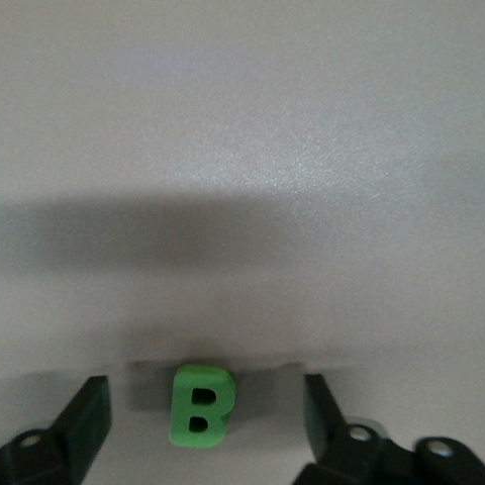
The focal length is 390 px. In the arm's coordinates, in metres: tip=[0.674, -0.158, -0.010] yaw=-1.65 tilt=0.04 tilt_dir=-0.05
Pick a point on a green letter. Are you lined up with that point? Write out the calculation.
Green letter: pixel (204, 389)
Going straight down, the gripper lands at: (206, 386)
Offset right in the picture ≈ 0.000 m
Offset up in the picture ≈ 0.001 m
Picture right, in the arm's axes = (cos(yaw), sin(yaw)) = (cos(-1.65), sin(-1.65)) = (-0.079, -0.997)
Picture up, in the arm's axes = (-sin(yaw), cos(yaw)) = (0.997, -0.079)
Move = offset right × picture right + offset up × picture up = 0.000 × (-0.079, -0.997) + 0.001 × (0.997, -0.079) = (0.001, 0.000) m
New position = tip + move = (0.674, -0.158) + (0.001, 0.000) = (0.675, -0.158) m
Distance to move = √(0.001² + 0.000²) = 0.001 m
Lined up (within 0.02 m)? 0.001 < 0.02, so yes
